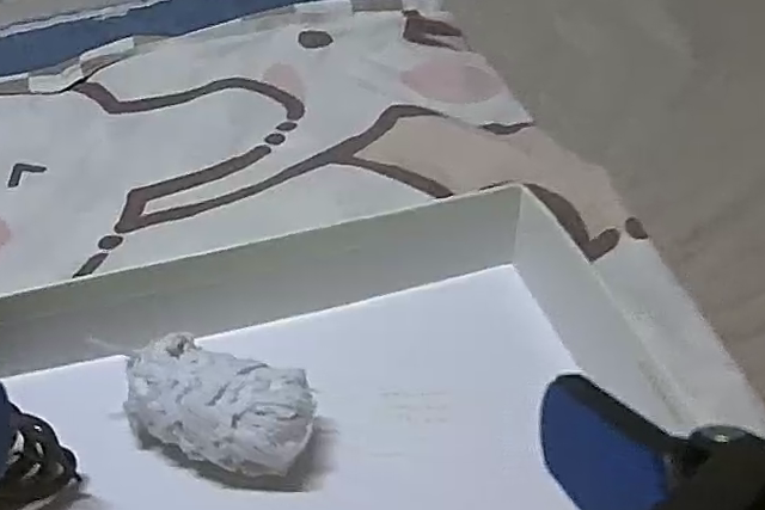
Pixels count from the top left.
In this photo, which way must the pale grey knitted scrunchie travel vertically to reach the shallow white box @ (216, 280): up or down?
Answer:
Up
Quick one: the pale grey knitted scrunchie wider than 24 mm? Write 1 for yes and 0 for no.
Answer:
1
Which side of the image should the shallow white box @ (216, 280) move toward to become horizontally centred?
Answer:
Right
